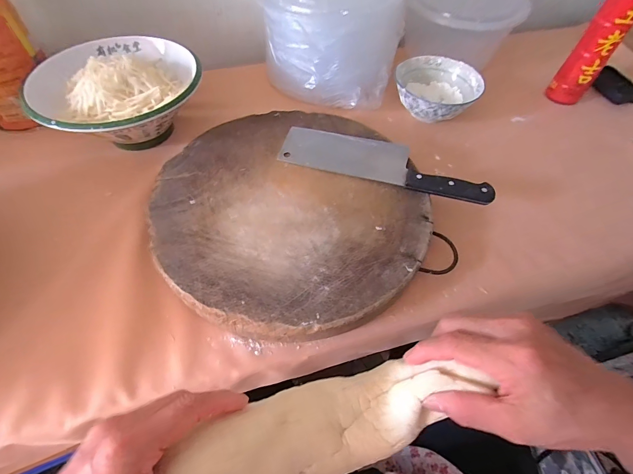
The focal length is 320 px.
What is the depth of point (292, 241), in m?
0.407
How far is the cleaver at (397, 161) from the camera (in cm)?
45.1
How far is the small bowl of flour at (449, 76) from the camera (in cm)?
57.4
